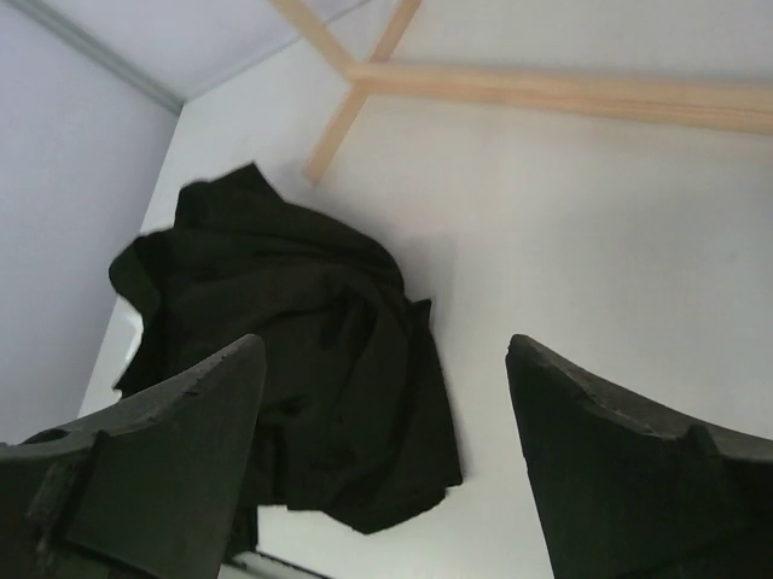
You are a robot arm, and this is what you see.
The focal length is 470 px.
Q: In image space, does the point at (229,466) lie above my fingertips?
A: No.
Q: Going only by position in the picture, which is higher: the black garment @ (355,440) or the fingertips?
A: In the picture, the fingertips appear higher than the black garment @ (355,440).
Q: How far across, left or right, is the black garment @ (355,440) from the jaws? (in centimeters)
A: 2.6 cm left to line up with the black garment @ (355,440).
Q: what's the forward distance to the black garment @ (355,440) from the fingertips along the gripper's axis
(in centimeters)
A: 6.4 cm along the approach axis.
